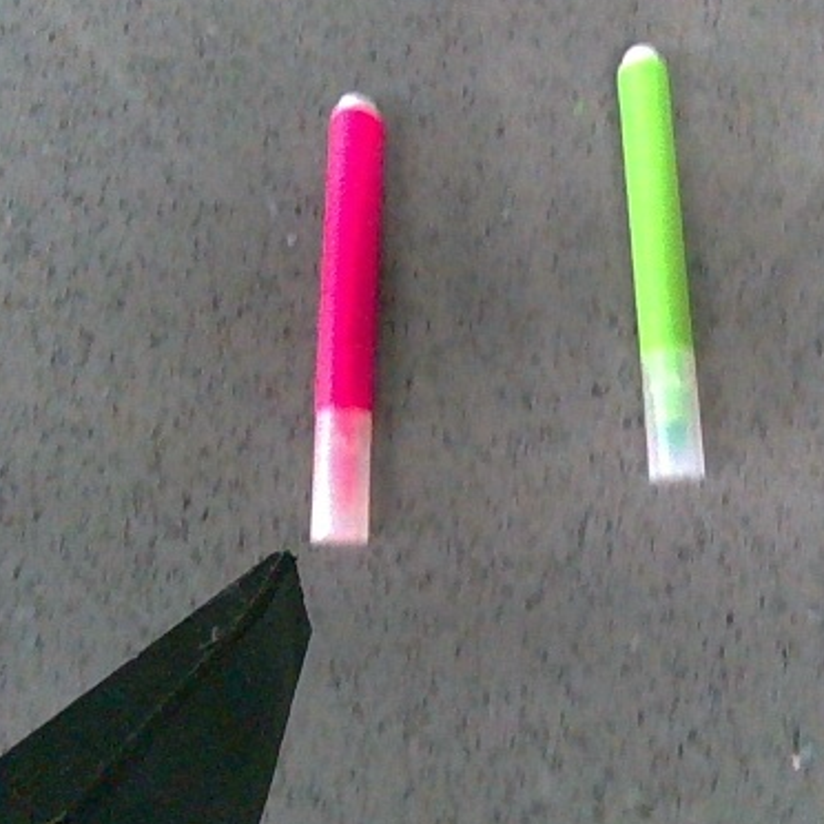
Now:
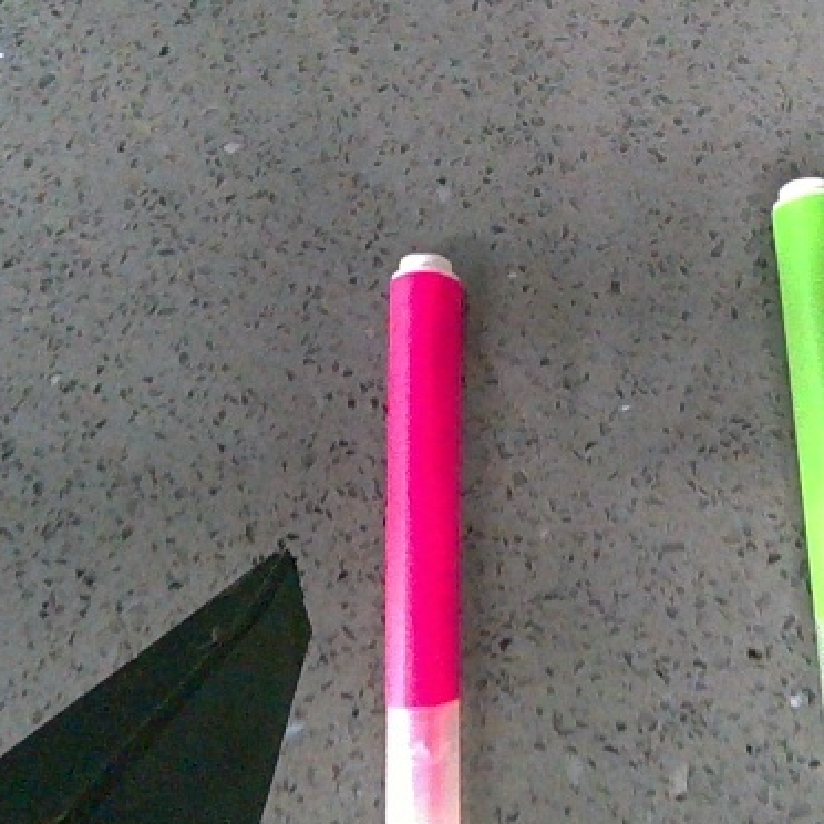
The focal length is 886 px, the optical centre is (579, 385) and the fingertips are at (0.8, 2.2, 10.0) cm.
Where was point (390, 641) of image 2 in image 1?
[319, 377]
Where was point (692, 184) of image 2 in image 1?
[563, 62]
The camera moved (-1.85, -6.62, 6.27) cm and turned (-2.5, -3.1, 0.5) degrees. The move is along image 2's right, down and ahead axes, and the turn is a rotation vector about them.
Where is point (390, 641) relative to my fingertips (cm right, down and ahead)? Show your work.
In image 1: (319, 377)
Lens distortion: small
Without the rotation = (319, 377) rotated by (2.5, 3.1, -0.5) degrees = (370, 341)
Disparity in y = 341 - 641 = -300 px
Pixels from centre = 341 - 385 = -44 px
Depth = (focal length * move down - pixels from centre * move ahead) / disparity = (886 * (-6.62) - (-44) * 6.27) / (-300) = (-5865.32 - (-275.88)) / (-300) = -5589.44 / (-300) = 18.6 cm
Right of the camera = (x - centre x) * depth / focal length = (390 - 579) * 18.6 / 886 = -4.0 cm
Down from the camera = (y - centre y) * depth / focal length = (641 - 385) * 18.6 / 886 = 5.4 cm
Offset = (right, down, depth) - fingertips = (-4.0, 5.4, 18.6) - (0.8, 2.2, 10.0) = (-4.8, 3.2, 8.6) cm
Between the fingers? no
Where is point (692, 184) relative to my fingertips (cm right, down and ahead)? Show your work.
In image 1: (563, 62)
Lens distortion: small
Without the rotation = (563, 62) rotated by (2.5, 3.1, -0.5) degrees = (608, 17)
Disparity in y = 17 - 184 = -167 px
Pixels from centre = 17 - 385 = -368 px
Depth = (focal length * move down - pixels from centre * move ahead) / disparity = (886 * (-6.62) - (-368) * 6.27) / (-167) = (-5865.32 - (-2307.36)) / (-167) = -3557.96 / (-167) = 21.3 cm
Right of the camera = (x - centre x) * depth / focal length = (692 - 579) * 21.3 / 886 = 2.7 cm
Down from the camera = (y - centre y) * depth / focal length = (184 - 385) * 21.3 / 886 = -4.8 cm
Offset = (right, down, depth) - fingertips = (2.7, -4.8, 21.3) - (0.8, 2.2, 10.0) = (1.9, -7.0, 11.3) cm
Between the fingers? no
